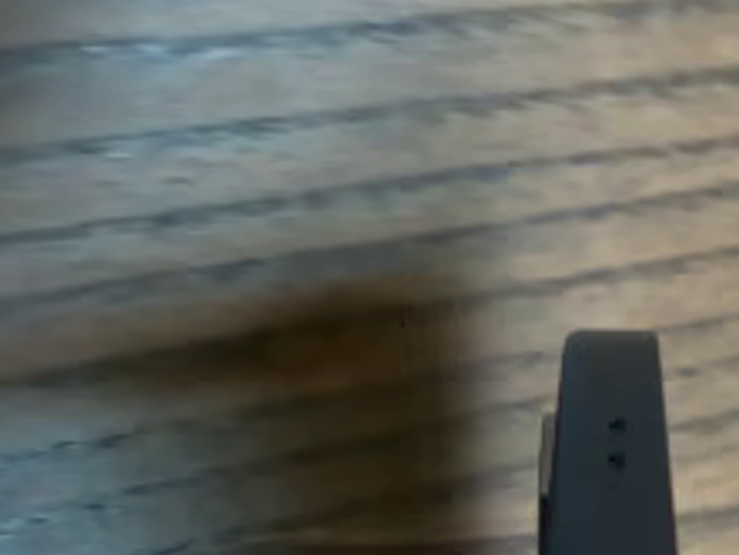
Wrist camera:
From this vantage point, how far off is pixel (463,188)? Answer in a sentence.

Pixel (463,188) sits about 11.7 centimeters away.

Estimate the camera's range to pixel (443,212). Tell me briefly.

Close to 11.7 centimeters.

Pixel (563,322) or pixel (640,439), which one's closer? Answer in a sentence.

Pixel (640,439) sits closer.

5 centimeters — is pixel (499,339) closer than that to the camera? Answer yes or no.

no

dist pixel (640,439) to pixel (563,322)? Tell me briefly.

Somewhere around 3.4 centimeters.

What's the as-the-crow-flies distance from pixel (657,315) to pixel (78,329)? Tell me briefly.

About 6.5 centimeters apart.

